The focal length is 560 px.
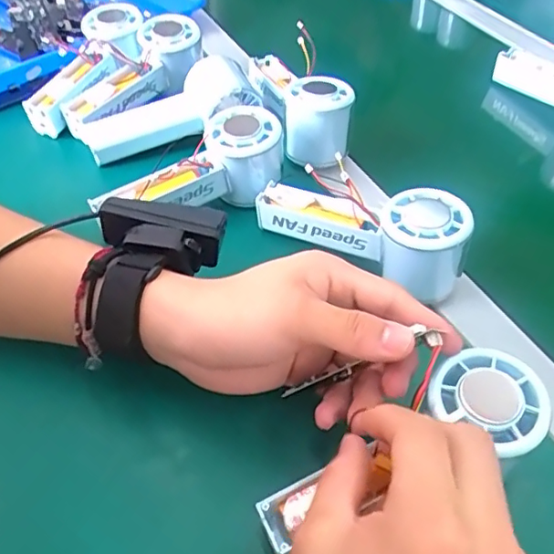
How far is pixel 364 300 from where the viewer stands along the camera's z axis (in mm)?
291

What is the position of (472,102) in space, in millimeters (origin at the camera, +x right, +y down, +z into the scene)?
(331, -295, 941)

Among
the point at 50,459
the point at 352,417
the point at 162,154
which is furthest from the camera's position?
the point at 162,154

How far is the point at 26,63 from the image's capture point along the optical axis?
57.9cm

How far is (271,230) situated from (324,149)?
0.305 feet

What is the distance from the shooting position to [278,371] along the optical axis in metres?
0.315

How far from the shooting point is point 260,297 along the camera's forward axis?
0.889 feet

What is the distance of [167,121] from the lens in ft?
1.601

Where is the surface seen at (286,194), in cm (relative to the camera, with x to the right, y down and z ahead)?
(0.7, -6.0, 40.8)

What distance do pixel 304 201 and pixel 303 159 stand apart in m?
0.079

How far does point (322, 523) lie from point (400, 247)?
0.630 ft

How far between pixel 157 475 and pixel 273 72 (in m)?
0.390

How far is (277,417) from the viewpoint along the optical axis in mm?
304

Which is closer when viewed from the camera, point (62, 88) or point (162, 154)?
point (162, 154)

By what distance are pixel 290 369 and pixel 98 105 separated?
0.313 meters

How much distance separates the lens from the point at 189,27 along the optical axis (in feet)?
1.727

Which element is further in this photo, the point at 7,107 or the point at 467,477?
the point at 7,107

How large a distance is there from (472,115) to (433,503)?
0.923 m

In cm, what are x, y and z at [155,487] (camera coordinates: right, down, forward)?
(-6.4, 11.1, 29.7)

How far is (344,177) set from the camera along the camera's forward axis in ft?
1.259

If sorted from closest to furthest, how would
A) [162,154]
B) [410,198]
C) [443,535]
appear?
1. [443,535]
2. [410,198]
3. [162,154]

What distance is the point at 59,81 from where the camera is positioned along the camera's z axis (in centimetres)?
50.8
